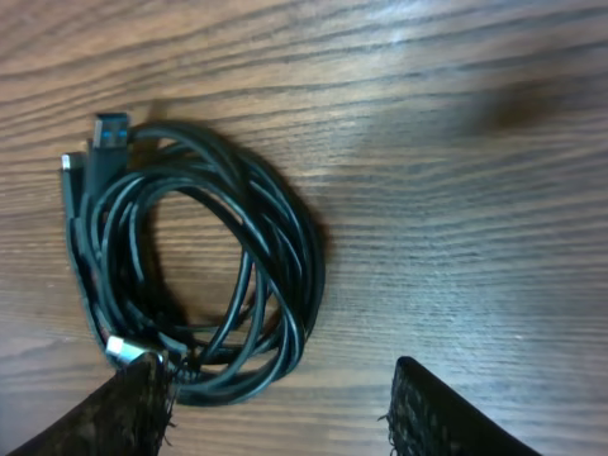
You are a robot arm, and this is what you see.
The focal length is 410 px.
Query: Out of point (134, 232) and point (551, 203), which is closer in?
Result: point (551, 203)
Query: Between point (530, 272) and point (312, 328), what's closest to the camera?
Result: point (530, 272)
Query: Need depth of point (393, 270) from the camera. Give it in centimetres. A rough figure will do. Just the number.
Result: 16
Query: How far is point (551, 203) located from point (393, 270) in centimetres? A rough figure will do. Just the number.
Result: 6
